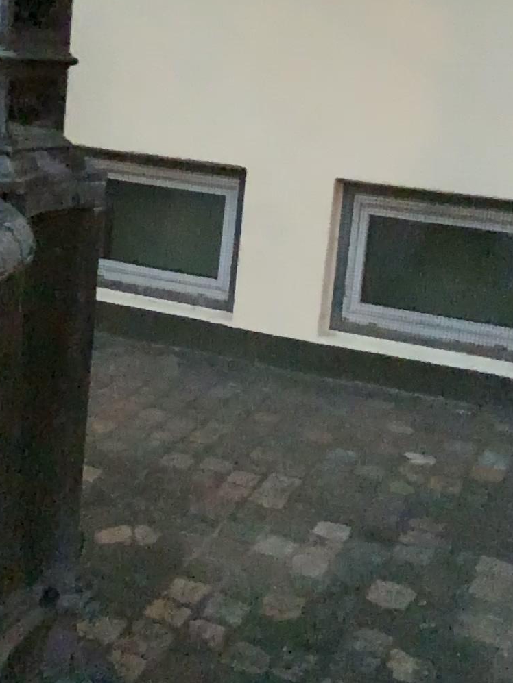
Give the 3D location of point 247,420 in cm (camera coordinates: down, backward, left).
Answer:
(24, -338, 3)

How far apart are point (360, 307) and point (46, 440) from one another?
2417 mm

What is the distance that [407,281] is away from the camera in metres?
3.83

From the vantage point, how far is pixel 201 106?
3.81 meters

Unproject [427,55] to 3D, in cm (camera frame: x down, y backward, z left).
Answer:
(-94, -352, -56)

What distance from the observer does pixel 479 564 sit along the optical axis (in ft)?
8.71

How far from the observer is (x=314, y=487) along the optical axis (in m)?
2.97

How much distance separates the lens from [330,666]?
7.24 feet

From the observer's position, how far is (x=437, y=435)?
3388 millimetres

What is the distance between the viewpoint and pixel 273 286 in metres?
3.88

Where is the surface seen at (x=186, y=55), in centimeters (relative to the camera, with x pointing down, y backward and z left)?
(-101, -378, 25)

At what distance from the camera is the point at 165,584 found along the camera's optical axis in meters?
2.44

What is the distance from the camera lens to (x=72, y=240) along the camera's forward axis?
151 cm
